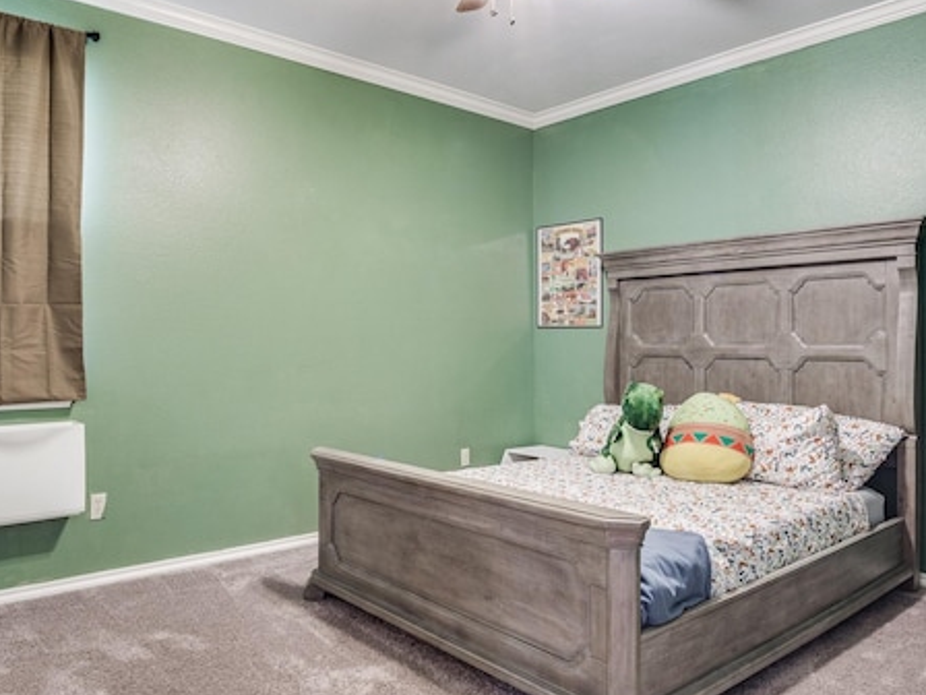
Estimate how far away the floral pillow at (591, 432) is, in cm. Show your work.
Edge pixels: (607, 403), (581, 455)
True size ~ 31.4 cm
Size in pixels = sqrt((607 - 581)**2 + (455 - 403)**2) = 58 px
Focal length ~ 720 px
Distance from the camera = focal length * true size / size in pixels = 720 * 31.4 / 58 = 389.8 cm
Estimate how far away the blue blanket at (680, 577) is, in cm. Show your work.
Edge pixels: (658, 527), (658, 626)
True size ~ 28.5 cm
Size in pixels = 626 - 527 = 99 px
Distance from the camera = focal length * true size / size in pixels = 720 * 28.5 / 99 = 207.3 cm
